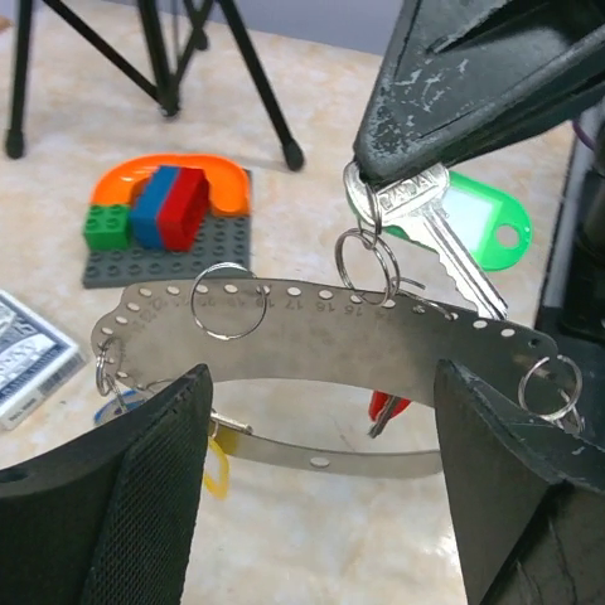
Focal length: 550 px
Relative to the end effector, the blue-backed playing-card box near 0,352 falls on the left.
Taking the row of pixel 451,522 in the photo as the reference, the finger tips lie above it.
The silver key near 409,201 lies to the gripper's right.
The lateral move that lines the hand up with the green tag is 39 millimetres right.
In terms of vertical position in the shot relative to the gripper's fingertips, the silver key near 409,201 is further up.
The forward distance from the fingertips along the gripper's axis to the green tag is 22 millimetres.
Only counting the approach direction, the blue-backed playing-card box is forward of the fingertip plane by 122 millimetres.
